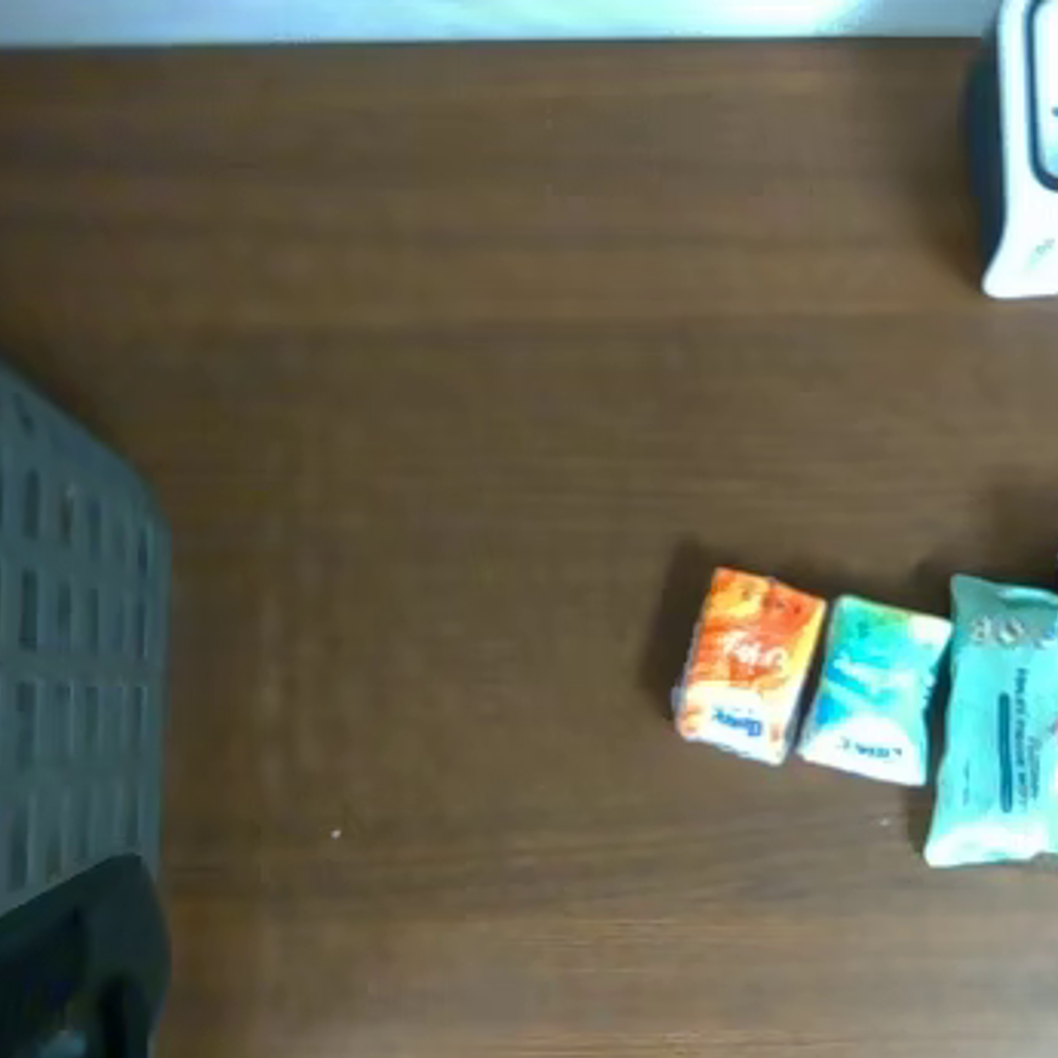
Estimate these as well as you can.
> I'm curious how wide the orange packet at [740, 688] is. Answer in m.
Around 0.050 m, I'd say.
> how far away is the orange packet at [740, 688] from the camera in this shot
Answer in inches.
That's 16.8 in.
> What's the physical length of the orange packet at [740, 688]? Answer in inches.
around 3.0 in
